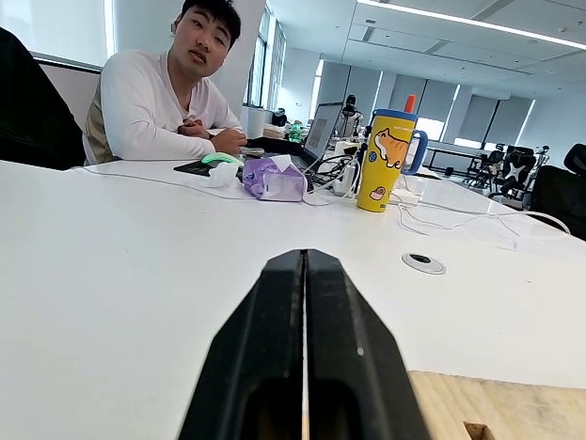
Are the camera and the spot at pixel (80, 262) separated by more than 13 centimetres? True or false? true
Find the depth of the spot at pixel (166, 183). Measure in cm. 58.2
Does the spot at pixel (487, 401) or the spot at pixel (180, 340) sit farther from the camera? spot at pixel (180, 340)
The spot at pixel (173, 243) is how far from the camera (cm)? 34.1
